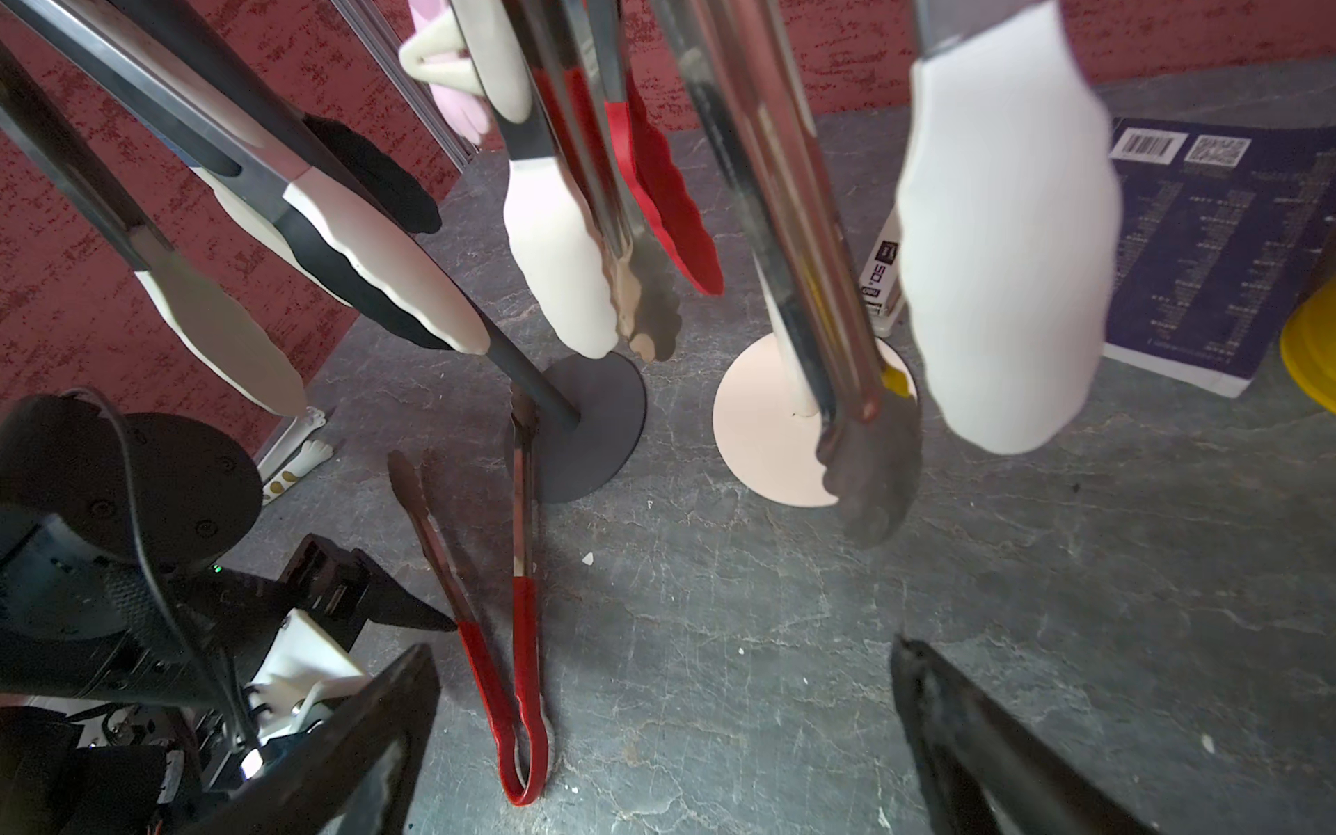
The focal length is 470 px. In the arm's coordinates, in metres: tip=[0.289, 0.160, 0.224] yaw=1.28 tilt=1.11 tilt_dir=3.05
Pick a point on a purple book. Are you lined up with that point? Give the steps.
Purple book: pixel (1213, 240)
Spot straight below the gripper: (803, 728)
Error right in the image ≈ 0.283 m
Error up in the image ≈ 0.230 m
Image right, in the arm's axes = (cos(yaw), sin(yaw)) = (cos(1.28), sin(1.28)) = (0.287, 0.958)
Image up, in the arm's axes = (-sin(yaw), cos(yaw)) = (-0.958, 0.287)
Move = error right × image right + error up × image up = 0.283 × (0.287, 0.958) + 0.230 × (-0.958, 0.287) = (-0.139, 0.337) m
Target = tip + move = (0.289, 0.160) + (-0.139, 0.337) = (0.150, 0.497) m
Length of the move = √((-0.139)² + 0.337²) = 0.365 m
Lined up (within 0.02 m)? 0.365 ≥ 0.02, so no
